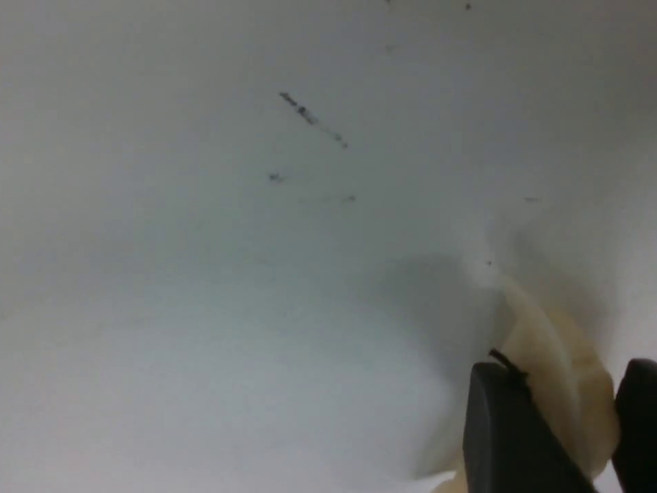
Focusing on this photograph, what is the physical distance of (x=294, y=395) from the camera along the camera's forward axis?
12.7cm

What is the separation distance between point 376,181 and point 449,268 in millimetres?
22

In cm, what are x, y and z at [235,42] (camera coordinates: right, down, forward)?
(-1.5, -3.3, 10.0)

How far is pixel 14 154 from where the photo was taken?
0.352ft

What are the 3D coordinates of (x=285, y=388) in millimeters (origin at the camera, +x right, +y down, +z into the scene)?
(-9, 29, 126)

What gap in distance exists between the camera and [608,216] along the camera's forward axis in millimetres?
112

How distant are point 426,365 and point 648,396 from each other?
0.039 m

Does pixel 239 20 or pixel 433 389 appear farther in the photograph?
pixel 433 389

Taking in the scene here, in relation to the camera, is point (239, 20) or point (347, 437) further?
point (347, 437)

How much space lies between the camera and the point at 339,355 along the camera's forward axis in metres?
0.123

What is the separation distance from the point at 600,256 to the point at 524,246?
1.4cm

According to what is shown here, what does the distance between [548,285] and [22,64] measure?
100 millimetres

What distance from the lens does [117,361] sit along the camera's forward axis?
0.405ft

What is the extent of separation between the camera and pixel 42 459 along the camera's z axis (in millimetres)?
133

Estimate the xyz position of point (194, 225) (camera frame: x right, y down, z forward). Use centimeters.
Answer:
(-2.4, -0.4, 11.2)

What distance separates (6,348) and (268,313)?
0.053m

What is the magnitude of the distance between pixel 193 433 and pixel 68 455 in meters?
0.028

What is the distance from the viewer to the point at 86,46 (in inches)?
3.96

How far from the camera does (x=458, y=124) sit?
0.347 ft

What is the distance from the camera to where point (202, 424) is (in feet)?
0.425
